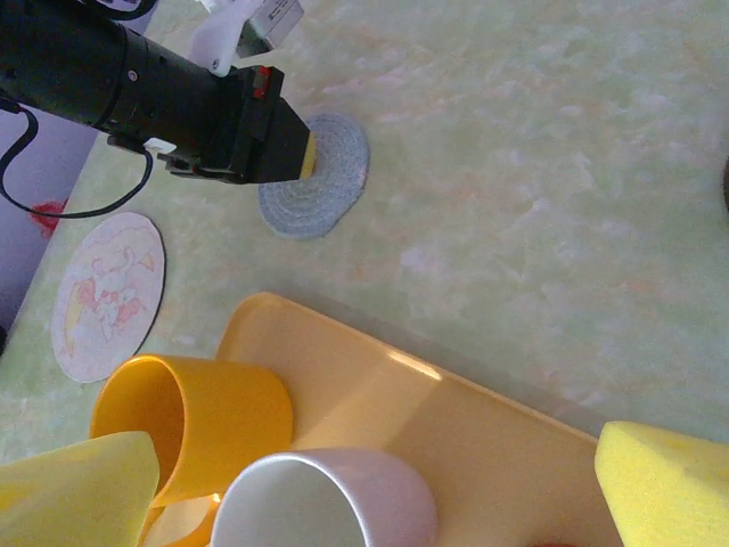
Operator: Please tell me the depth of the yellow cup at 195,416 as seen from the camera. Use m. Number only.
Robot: 0.225
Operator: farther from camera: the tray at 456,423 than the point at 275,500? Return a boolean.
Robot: True
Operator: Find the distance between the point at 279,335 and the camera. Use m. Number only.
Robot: 0.329
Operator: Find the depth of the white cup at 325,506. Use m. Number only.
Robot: 0.243
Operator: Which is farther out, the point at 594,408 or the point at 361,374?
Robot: point at 361,374
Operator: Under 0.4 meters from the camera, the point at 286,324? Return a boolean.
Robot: True
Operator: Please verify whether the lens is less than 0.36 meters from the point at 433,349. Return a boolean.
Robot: True
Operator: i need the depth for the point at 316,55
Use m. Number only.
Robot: 0.396
